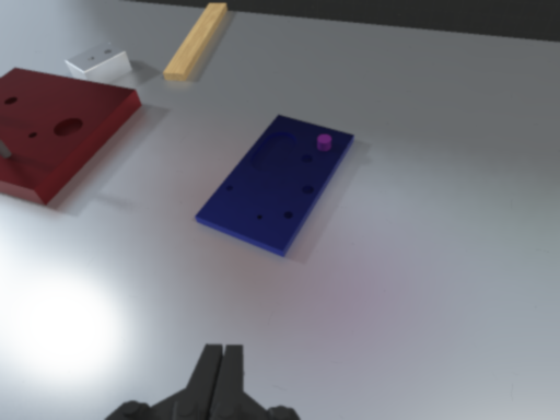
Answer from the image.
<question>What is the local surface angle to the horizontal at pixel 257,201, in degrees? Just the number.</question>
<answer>0</answer>
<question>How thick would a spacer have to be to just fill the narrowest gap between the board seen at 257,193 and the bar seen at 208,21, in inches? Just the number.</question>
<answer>6.1</answer>
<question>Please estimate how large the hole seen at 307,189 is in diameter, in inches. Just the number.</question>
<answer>0.4</answer>
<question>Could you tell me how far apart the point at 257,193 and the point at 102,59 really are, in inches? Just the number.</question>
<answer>12.4</answer>
